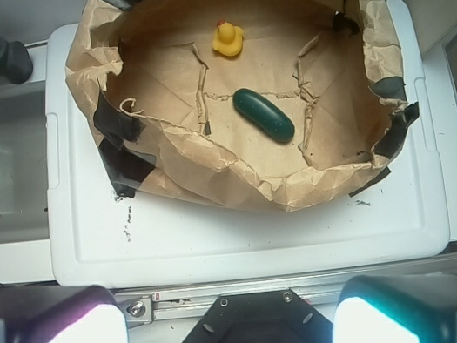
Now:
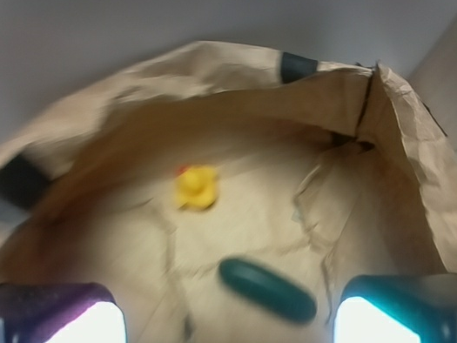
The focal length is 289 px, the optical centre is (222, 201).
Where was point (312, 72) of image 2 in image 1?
out of view
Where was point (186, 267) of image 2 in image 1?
[212, 93]
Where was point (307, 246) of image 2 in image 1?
[298, 96]
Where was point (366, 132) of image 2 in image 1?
[350, 10]
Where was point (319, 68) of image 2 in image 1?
out of view
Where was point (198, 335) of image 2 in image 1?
[212, 135]
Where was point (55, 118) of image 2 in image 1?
out of view
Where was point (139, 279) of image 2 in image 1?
[179, 94]
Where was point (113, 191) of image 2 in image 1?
[169, 34]
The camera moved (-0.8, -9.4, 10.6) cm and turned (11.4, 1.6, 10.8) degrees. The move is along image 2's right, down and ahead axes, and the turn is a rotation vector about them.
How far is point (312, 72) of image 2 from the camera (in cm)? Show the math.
Same point in image 1: out of view, so can't triangulate
Estimated depth ≈ 13.2 cm
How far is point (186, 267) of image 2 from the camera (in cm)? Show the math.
Same point in image 1: (212, 93)
Lens distortion: small
Without the rotation = (212, 93) rotated by (-11.4, -1.6, -10.8) degrees = (191, 159)
Parallax in y = 159 - 267 = -108 px
Pixels from centre = 159 - 201 = -42 px
Depth = (focal length * move down - pixels from centre * move ahead) / parallax = (289 * (-9.4) - (-42) * 10.6) / (-108) = (-2716.6 - (-445.2)) / (-108) = -2271.4 / (-108) = 21.0 cm
